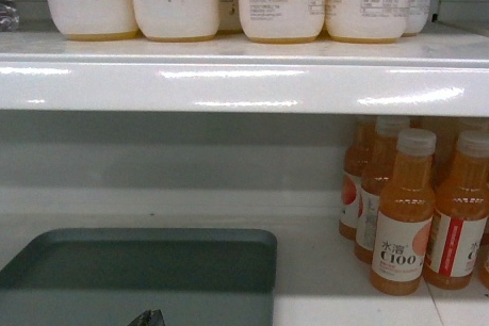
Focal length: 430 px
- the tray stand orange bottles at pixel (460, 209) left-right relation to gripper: Right
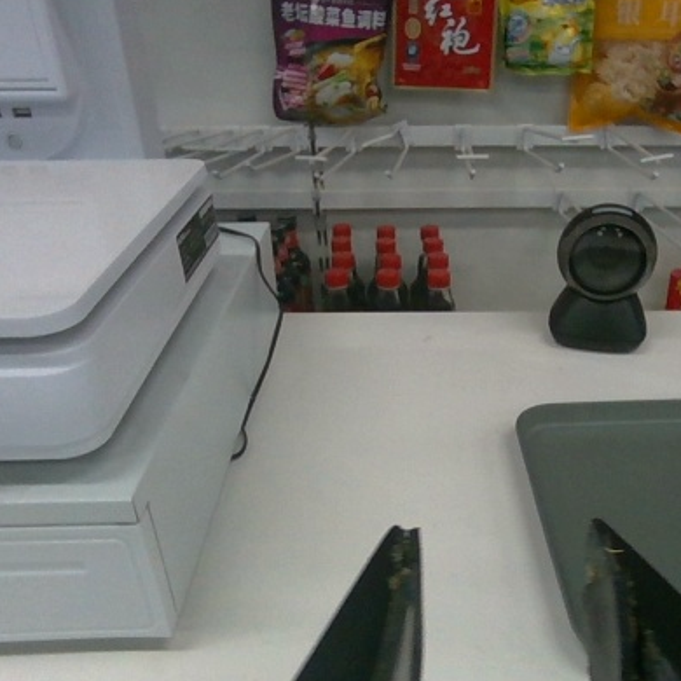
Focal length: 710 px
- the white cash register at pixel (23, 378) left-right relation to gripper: Left
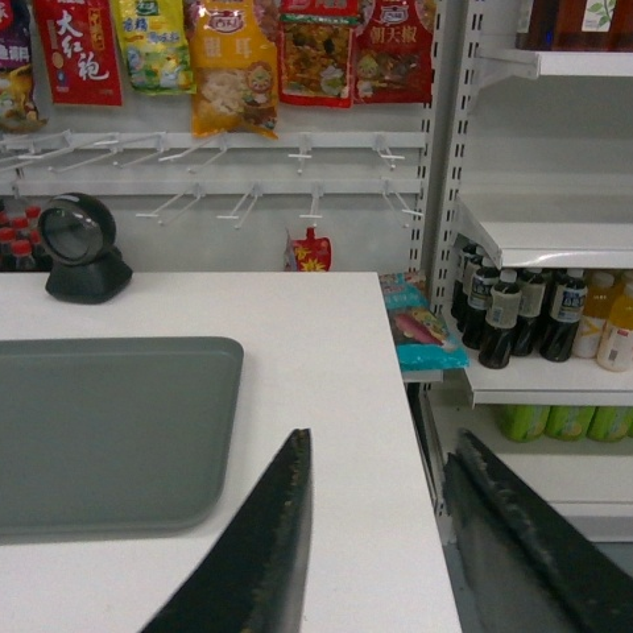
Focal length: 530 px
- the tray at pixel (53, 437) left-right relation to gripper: Left
